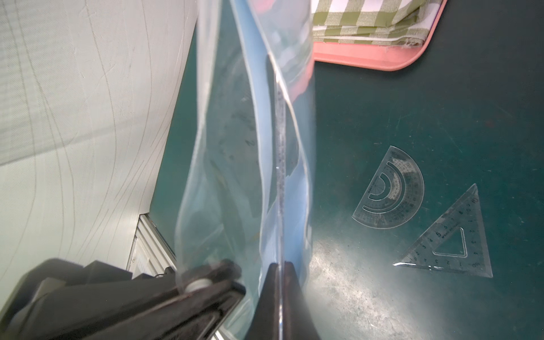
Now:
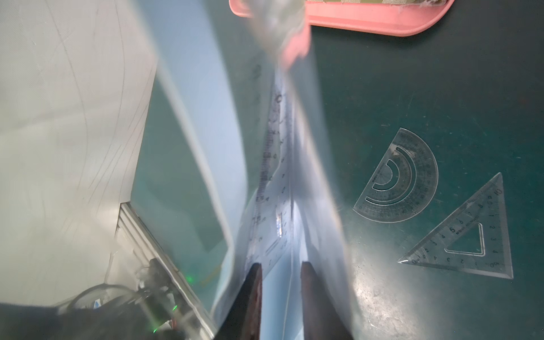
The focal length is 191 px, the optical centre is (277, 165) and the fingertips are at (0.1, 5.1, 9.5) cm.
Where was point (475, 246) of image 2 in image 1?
[459, 249]
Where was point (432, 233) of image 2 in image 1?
[421, 237]
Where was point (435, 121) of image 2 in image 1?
[419, 140]
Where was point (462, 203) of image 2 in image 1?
[445, 210]
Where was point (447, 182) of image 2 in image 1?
[432, 192]
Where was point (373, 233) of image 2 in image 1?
[370, 238]
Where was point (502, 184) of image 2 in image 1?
[477, 194]
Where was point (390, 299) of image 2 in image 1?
[387, 300]
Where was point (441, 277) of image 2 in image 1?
[431, 278]
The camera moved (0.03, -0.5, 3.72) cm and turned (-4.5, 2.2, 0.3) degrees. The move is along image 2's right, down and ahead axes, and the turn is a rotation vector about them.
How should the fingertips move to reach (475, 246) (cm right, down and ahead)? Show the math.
Same point in image 1: (459, 249)
Lens distortion: small
Corrected for the turn = (459, 249) rotated by (4.5, -2.2, -0.3) degrees = (441, 228)
Disparity in x = 441 - 475 = -34 px
Pixels from centre = 441 - 277 = 164 px
Depth = (focal length × move right - pixels from centre × move ahead) / disparity = (191 × 0.03 - 164 × 3.72) / (-34) = (5.73 - 610.08) / (-34) = -604.35 / (-34) = 17.8 cm
Right of the camera ≈ 18.5 cm
Down from the camera ≈ 7.1 cm
Offset = (right, down, depth) - fingertips = (18.5, 7.1, 17.8) - (0.1, 5.1, 9.5) = (18.4, 2.0, 8.3) cm
Would closing now pinch that exact spot? no
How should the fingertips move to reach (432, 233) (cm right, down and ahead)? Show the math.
Same point in image 1: (421, 237)
Lens distortion: small
Corrected for the turn = (421, 237) rotated by (4.5, -2.2, -0.3) degrees = (407, 218)
Disparity in x = 407 - 432 = -25 px
Pixels from centre = 407 - 277 = 130 px
Depth = (focal length × move right - pixels from centre × move ahead) / disparity = (191 × 0.03 - 130 × 3.72) / (-25) = (5.73 - 483.6) / (-25) = -477.87 / (-25) = 19.1 cm
Right of the camera ≈ 15.5 cm
Down from the camera ≈ 6.3 cm
Offset = (right, down, depth) - fingertips = (15.5, 6.3, 19.1) - (0.1, 5.1, 9.5) = (15.4, 1.2, 9.6) cm
Would closing now pinch that exact spot? no
